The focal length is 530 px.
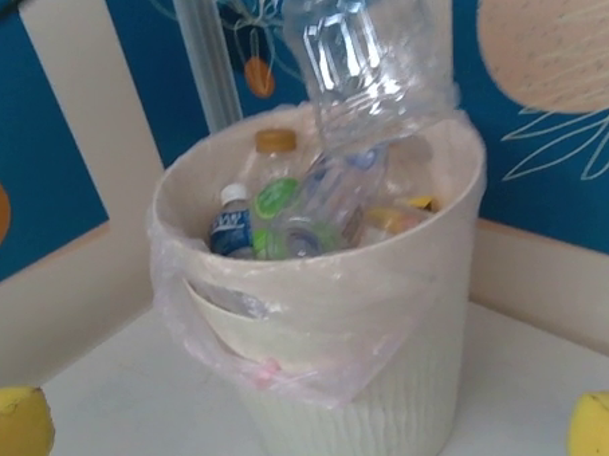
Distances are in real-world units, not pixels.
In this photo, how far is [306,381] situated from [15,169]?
1.597ft

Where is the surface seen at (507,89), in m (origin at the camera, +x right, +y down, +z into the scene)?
(0.199, -0.136, 0.516)

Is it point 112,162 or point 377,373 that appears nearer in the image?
point 377,373

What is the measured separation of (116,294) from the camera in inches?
31.75

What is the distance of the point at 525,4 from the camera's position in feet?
1.53

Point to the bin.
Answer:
(342, 362)

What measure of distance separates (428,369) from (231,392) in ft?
0.97

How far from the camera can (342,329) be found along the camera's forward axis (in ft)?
1.12

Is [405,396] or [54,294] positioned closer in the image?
[405,396]

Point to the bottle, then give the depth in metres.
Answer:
[364, 39], 0.238 metres

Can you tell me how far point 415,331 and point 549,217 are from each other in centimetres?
27.1

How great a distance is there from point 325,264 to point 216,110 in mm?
567

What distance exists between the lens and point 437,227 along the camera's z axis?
336 millimetres

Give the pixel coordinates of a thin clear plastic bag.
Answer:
[263,356]

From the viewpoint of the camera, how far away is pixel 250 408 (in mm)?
481

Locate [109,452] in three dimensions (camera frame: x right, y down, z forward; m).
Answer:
(-0.218, 0.251, 0.583)

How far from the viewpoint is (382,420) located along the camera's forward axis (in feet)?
1.38

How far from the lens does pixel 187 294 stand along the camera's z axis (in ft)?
1.29

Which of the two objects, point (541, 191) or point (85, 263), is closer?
point (541, 191)

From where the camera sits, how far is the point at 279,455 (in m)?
0.51
